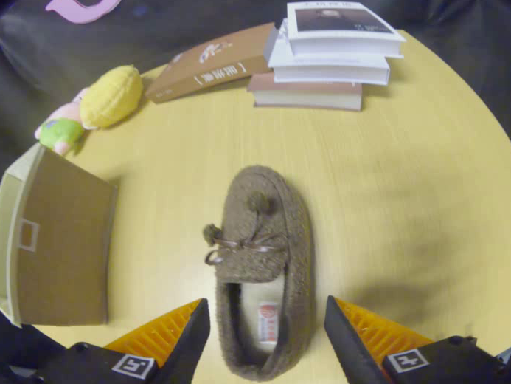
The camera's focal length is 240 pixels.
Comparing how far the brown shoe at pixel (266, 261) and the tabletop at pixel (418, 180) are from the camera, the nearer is the brown shoe.
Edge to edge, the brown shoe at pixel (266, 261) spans 8.8 cm.
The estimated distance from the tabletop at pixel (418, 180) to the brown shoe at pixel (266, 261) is 20.5 cm.
